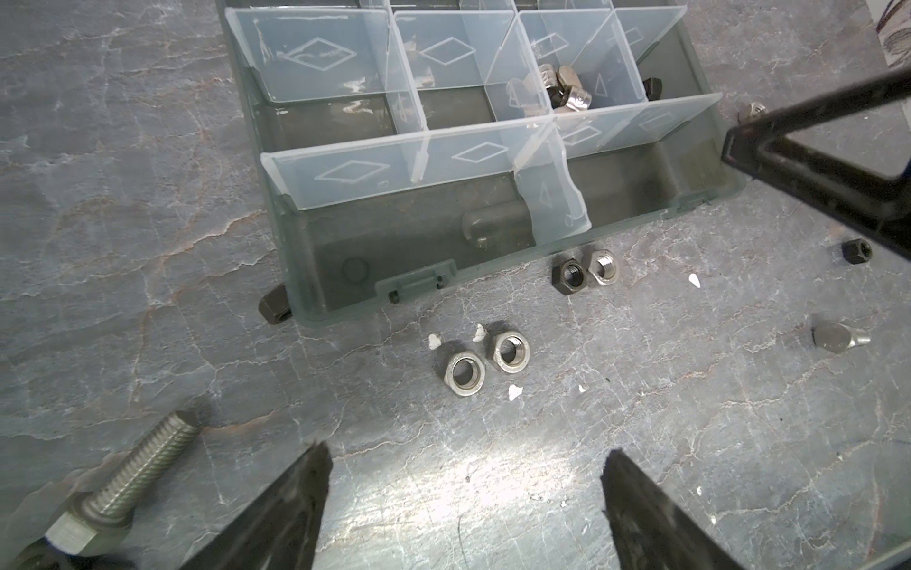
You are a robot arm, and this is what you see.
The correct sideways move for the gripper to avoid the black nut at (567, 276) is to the left.
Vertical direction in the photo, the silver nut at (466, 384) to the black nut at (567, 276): up.
